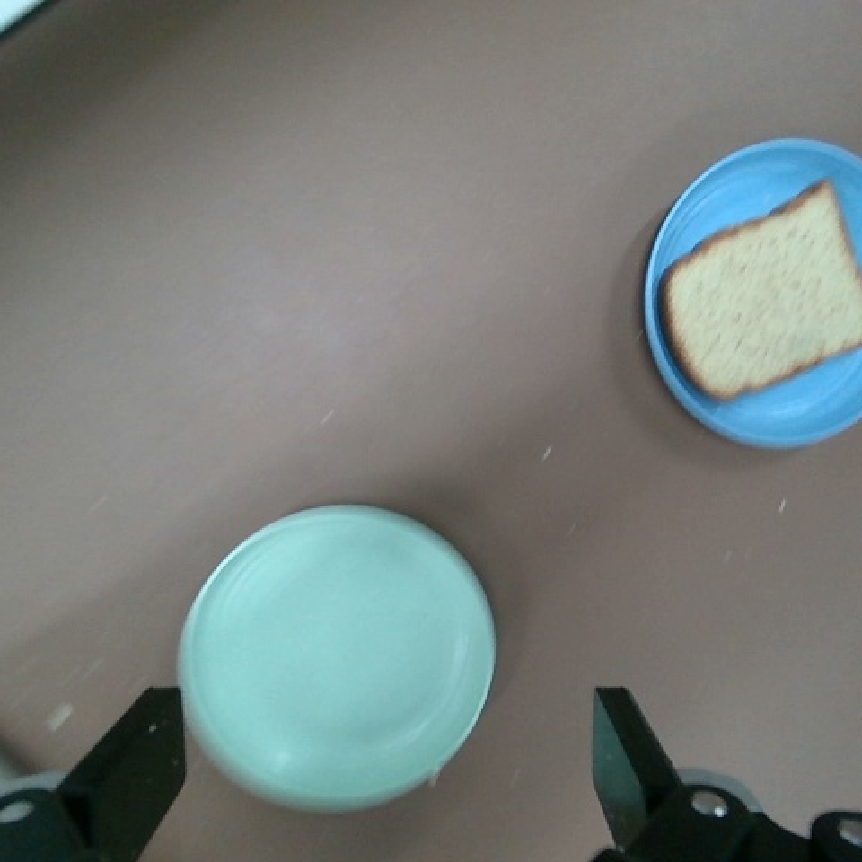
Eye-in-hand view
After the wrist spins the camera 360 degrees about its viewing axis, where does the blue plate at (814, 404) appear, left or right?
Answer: right
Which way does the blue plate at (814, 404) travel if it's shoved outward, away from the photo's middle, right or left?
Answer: right
